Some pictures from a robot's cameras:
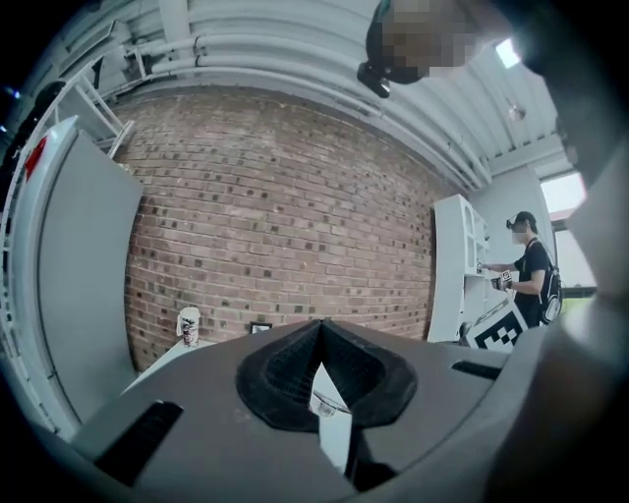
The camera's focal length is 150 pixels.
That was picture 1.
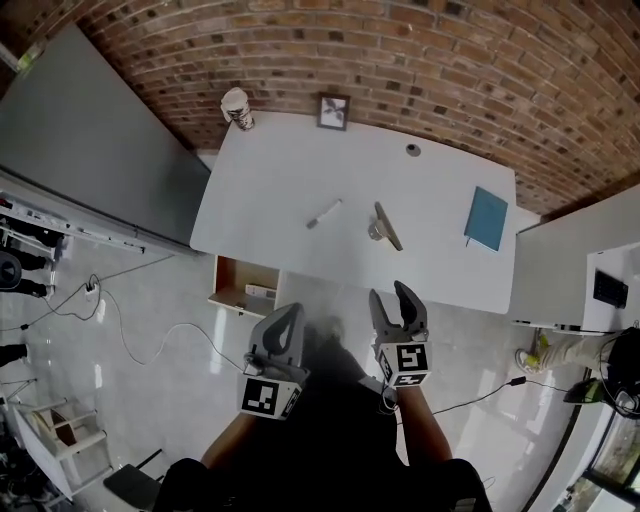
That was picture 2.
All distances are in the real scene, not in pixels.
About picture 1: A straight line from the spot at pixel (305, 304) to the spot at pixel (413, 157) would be 165.9cm long.
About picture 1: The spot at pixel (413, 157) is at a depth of 120.6cm.
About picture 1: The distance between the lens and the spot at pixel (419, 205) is 112.5cm.
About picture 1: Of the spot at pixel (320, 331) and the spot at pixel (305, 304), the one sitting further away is the spot at pixel (305, 304).
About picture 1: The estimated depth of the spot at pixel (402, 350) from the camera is 6.1cm.
